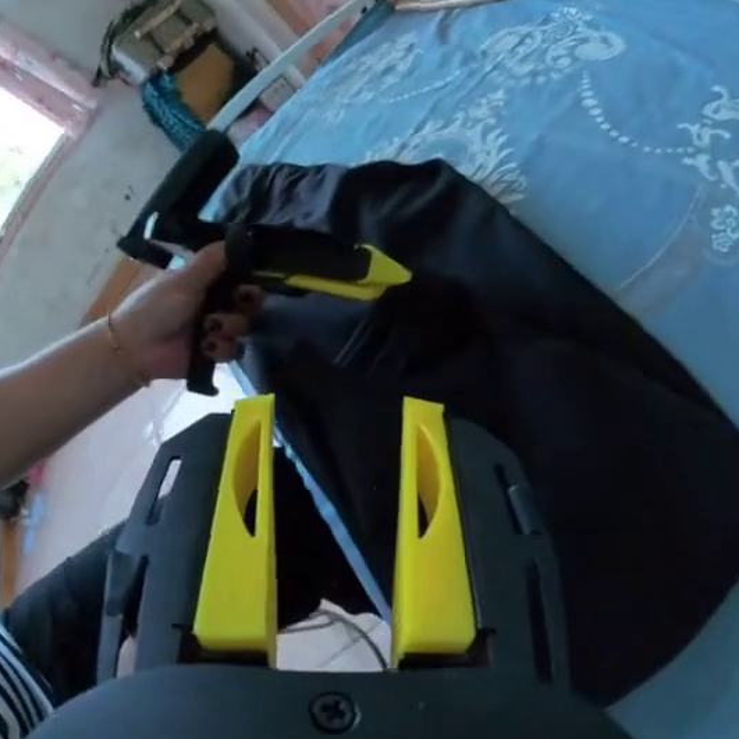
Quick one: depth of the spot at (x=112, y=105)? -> Around 228 cm.
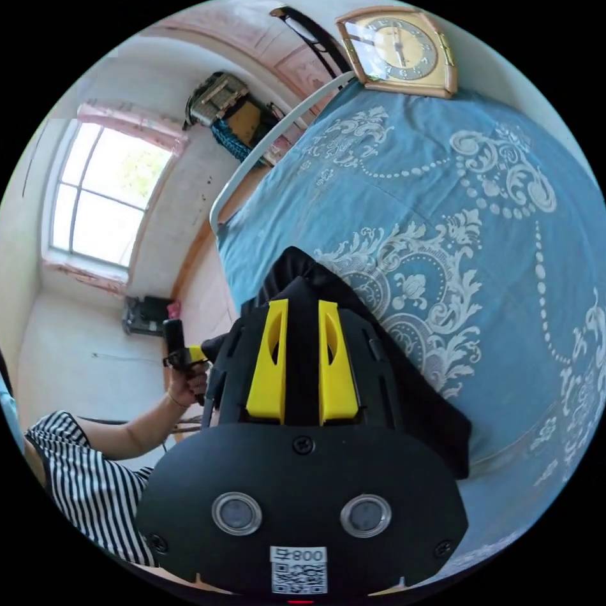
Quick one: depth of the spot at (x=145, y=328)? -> Around 306 cm.
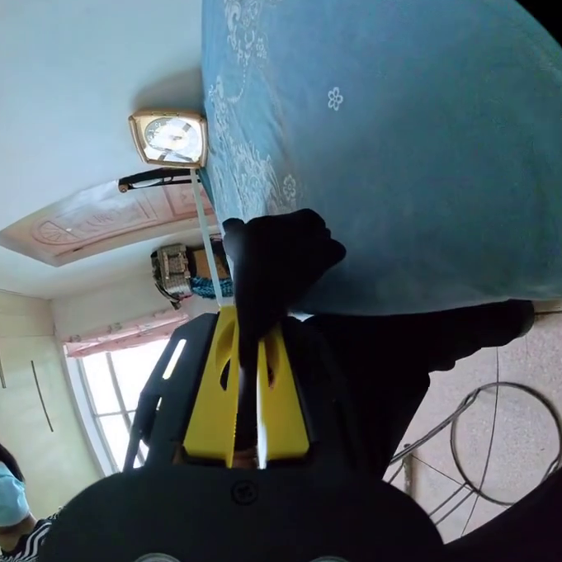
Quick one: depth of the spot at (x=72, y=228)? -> Around 170 cm.
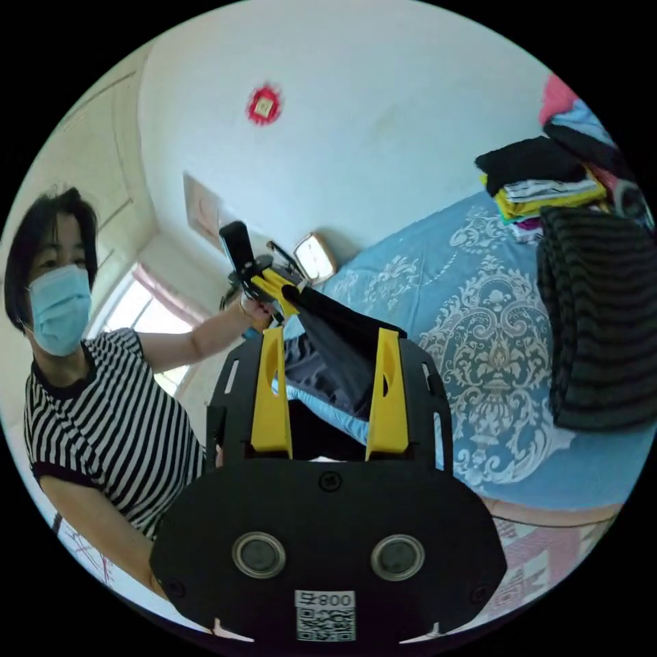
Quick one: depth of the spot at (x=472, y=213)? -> Around 59 cm.
